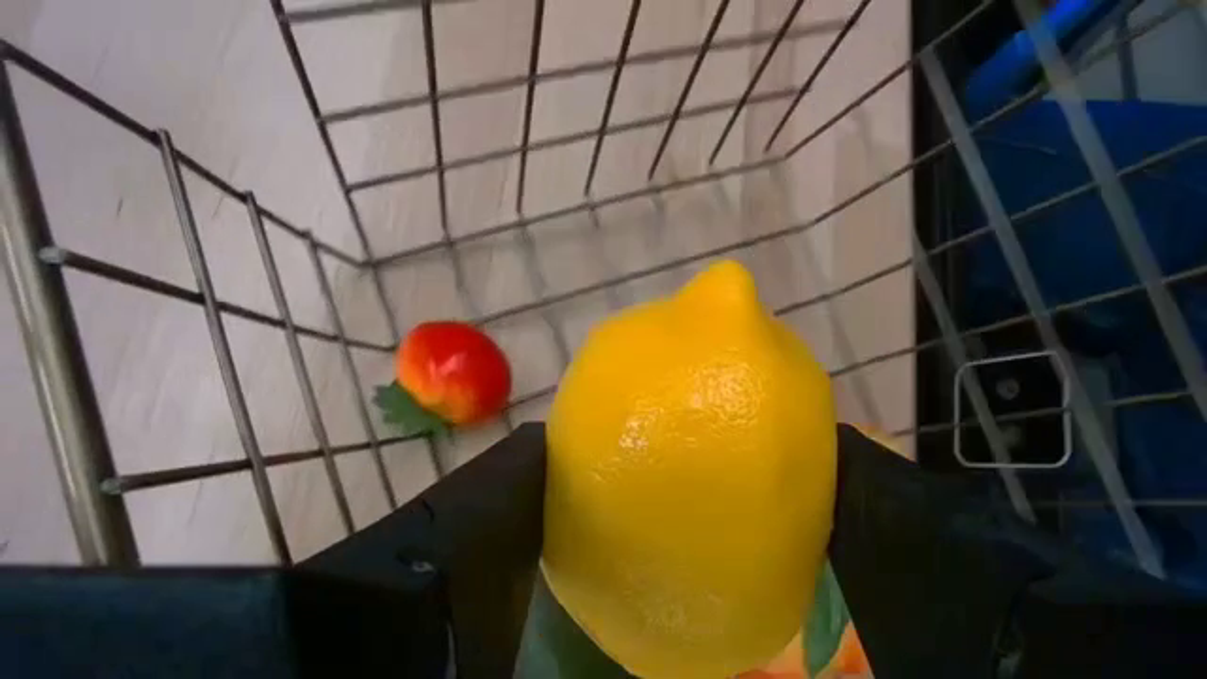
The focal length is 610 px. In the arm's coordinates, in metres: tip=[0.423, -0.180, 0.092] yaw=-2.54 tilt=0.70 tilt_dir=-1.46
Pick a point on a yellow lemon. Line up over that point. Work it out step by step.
Yellow lemon: at (687, 489)
Spot straight below the gripper: (665, 452)
Error right in the image ≈ -0.008 m (measured parallel to the ground, though from here the point appears right of the landing spot)
Error up in the image ≈ -0.008 m
Image right, in the arm's axes = (cos(yaw), sin(yaw)) = (cos(-2.54), sin(-2.54)) = (-0.824, -0.566)
Image up, in the arm's axes = (-sin(yaw), cos(yaw)) = (0.566, -0.824)
Move = error right * image right + error up * image up = -0.008 * (-0.824, -0.566) + (-0.008) * (0.566, -0.824) = (0.002, 0.011) m
New position = tip + move = (0.423, -0.180) + (0.002, 0.011) = (0.425, -0.169) m
Distance to move = sqrt(0.002^2 + 0.011^2) = 0.011 m
Already lined up (within 0.02 m)? 0.011 < 0.02, so yes
